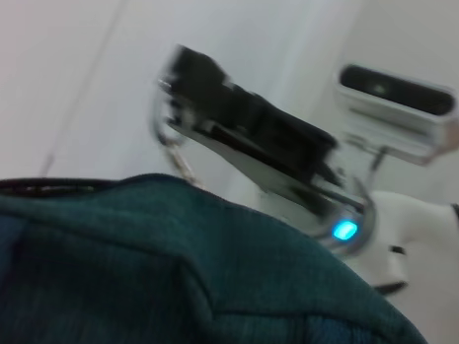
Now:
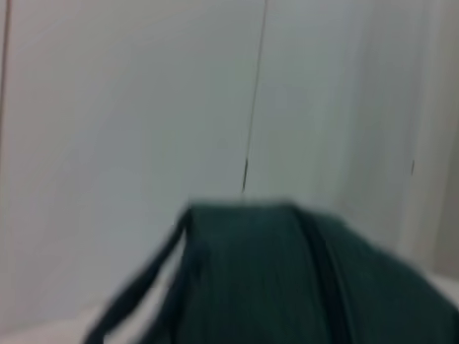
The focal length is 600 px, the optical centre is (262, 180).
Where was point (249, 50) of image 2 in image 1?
[85, 38]
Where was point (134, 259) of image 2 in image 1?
out of view
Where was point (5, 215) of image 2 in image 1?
out of view
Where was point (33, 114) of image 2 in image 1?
out of view
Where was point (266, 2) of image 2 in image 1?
out of view
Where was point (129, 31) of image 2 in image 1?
out of view
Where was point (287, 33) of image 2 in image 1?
[133, 37]
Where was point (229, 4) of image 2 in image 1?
out of view
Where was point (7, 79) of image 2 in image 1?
out of view
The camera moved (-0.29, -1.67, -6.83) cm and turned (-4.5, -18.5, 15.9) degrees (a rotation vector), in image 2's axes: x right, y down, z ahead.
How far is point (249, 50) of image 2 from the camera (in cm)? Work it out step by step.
Same point in image 1: (85, 38)
Lens distortion: small
Without the rotation = (85, 38) rotated by (4.5, 18.5, -15.9) degrees = (243, 22)
Shift in y = 22 - 50 = -28 px
Pixels from centre = 22 - 180 = -158 px
Depth = (focal length * move down - pixels from centre * move ahead) / shift = (600 * (-1.67) - (-158) * (-6.83)) / (-28) = (-1002 - 1079.14) / (-28) = -2081.14 / (-28) = 74.3 cm
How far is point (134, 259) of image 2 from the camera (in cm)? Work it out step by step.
Same point in image 1: out of view, so can't triangulate
Estimated depth ~ 66.5 cm
